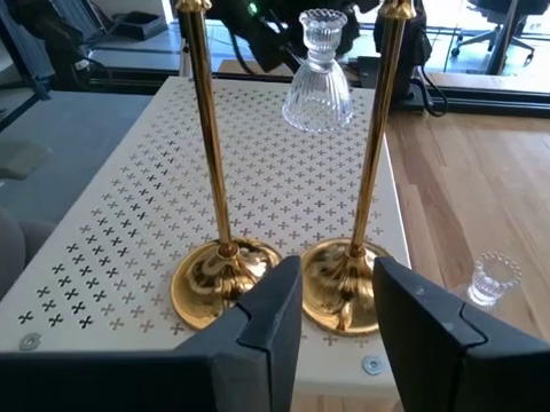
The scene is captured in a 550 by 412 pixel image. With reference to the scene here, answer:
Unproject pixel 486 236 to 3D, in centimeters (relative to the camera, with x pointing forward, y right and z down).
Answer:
(44.9, 26.8, 3.9)

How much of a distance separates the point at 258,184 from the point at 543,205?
43.6cm

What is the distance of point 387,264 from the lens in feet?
0.311

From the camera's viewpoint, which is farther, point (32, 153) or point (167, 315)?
point (32, 153)

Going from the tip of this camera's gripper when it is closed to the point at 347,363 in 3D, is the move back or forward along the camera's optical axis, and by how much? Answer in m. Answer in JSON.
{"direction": "forward", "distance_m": 0.075}

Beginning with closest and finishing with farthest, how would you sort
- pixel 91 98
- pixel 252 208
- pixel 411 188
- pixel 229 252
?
pixel 229 252 → pixel 252 208 → pixel 411 188 → pixel 91 98

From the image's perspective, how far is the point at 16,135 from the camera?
2.145 meters

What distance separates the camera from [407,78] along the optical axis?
655 millimetres

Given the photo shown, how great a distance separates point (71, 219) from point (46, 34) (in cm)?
57.2

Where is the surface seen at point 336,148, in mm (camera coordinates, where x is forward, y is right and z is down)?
(322, 54, -50)

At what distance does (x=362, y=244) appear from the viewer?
0.627 feet

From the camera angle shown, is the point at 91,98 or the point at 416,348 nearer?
the point at 416,348

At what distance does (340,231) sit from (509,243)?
0.313 m

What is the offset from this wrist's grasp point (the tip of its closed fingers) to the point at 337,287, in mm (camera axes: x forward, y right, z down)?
(92, 14, 25)

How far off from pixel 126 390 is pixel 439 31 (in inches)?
150.35

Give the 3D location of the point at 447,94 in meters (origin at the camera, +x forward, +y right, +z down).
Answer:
(0.707, 0.341, -0.221)

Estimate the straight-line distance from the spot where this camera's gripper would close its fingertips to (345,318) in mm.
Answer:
96

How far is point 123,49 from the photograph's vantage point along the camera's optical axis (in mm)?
2909

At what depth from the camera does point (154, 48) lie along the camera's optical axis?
9.631 feet

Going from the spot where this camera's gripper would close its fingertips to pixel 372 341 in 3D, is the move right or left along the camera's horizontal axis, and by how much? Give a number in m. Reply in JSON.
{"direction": "right", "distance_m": 0.031}

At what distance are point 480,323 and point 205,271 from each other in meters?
0.166

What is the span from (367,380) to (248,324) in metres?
0.137

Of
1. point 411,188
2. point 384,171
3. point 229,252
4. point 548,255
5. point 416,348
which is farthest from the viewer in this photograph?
point 411,188

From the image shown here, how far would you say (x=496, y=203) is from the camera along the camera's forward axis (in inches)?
19.40

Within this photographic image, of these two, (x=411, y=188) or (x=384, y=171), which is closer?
(x=384, y=171)

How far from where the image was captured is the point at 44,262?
0.236 meters

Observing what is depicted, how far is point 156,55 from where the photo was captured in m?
2.822
